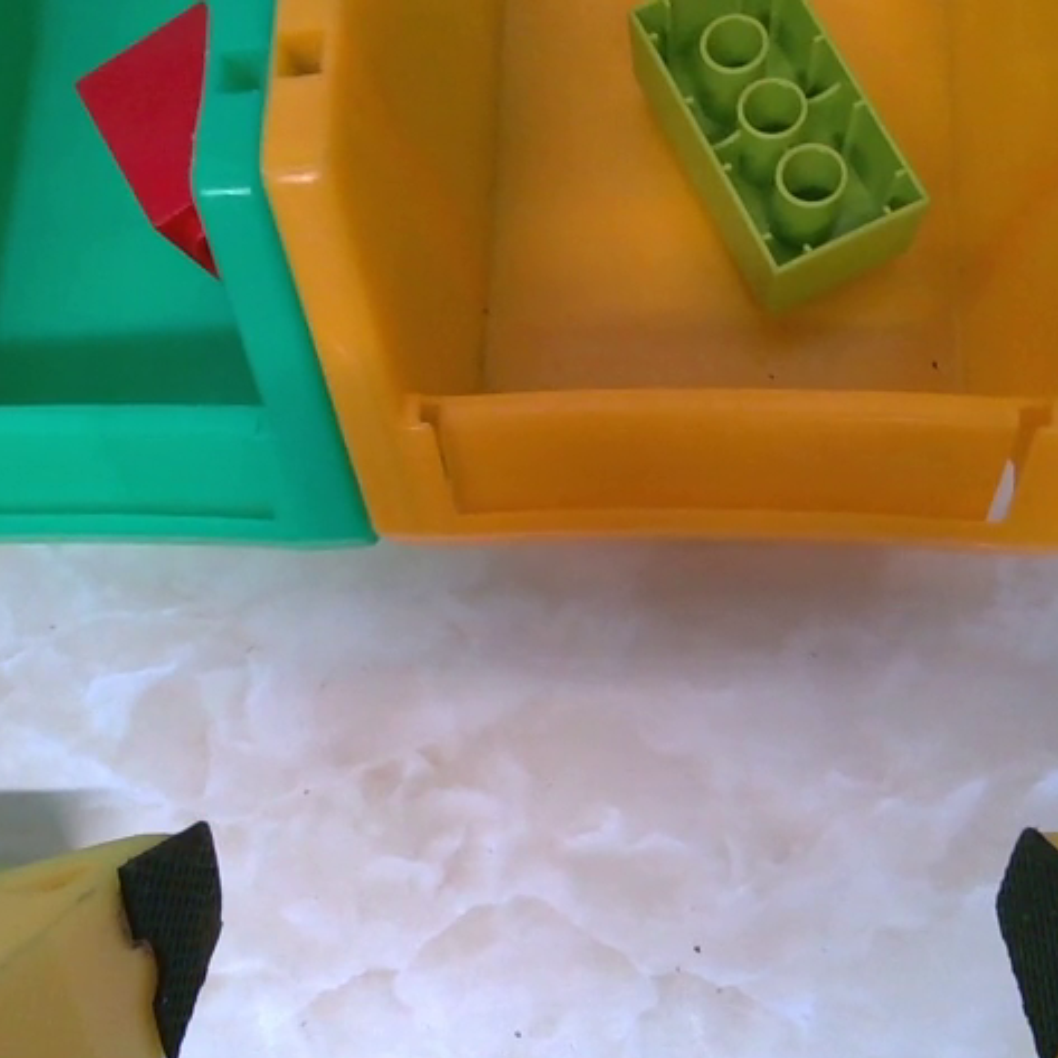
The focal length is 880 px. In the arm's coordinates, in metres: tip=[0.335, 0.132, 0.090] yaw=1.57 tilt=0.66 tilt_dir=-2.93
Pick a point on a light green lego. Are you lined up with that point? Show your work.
Light green lego: at (810, 191)
Spot straight below the gripper: (669, 805)
Gap right in the image ≈ 0.031 m
Gap up in the image ≈ 0.116 m
Image right, in the arm's axes = (cos(yaw), sin(yaw)) = (cos(1.57), sin(1.57)) = (0.001, 1.000)
Image up, in the arm's axes = (-sin(yaw), cos(yaw)) = (-1.000, 0.001)
Move = gap right × image right + gap up × image up = 0.031 × (0.001, 1.000) + 0.116 × (-1.000, 0.001) = (-0.116, 0.031) m
Goal = tip + move = (0.335, 0.132) + (-0.116, 0.031) = (0.219, 0.163) m
Distance to move = √((-0.116)² + 0.031²) = 0.120 m
Lined up (within 0.02 m)? 0.120 ≥ 0.02, so no
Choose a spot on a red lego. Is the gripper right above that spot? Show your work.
Red lego: at (144, 95)
Spot straight below the gripper: (669, 805)
Gap right in the image ≈ -0.098 m
Gap up in the image ≈ 0.139 m
Image right, in the arm's axes = (cos(yaw), sin(yaw)) = (cos(1.57), sin(1.57)) = (0.001, 1.000)
Image up, in the arm's axes = (-sin(yaw), cos(yaw)) = (-1.000, 0.001)
Move = gap right × image right + gap up × image up = -0.098 × (0.001, 1.000) + 0.139 × (-1.000, 0.001) = (-0.139, -0.098) m
Goal = tip + move = (0.335, 0.132) + (-0.139, -0.098) = (0.196, 0.034) m
Distance to move = √((-0.139)² + (-0.098)²) = 0.170 m
Lined up (within 0.02 m)? 0.170 ≥ 0.02, so no
